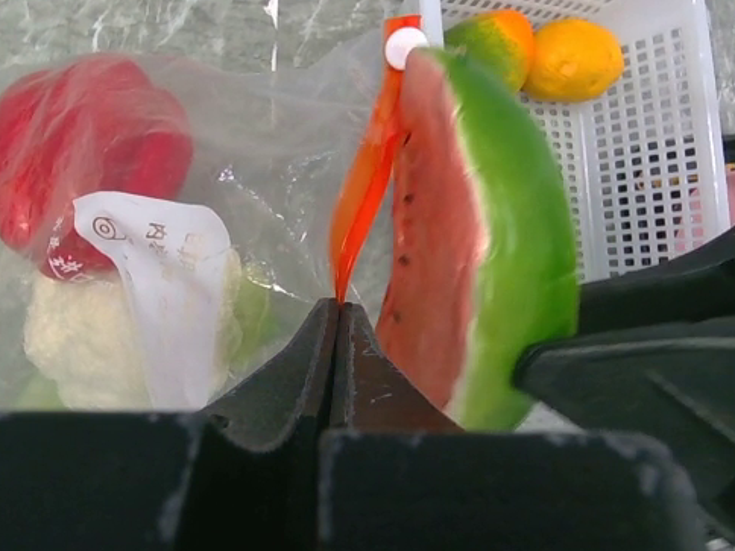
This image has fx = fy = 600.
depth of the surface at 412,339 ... 17.9 cm
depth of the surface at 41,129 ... 29.0 cm
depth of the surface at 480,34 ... 39.5 cm
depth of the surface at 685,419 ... 16.3 cm
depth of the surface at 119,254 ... 25.8 cm
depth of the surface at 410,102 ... 17.3 cm
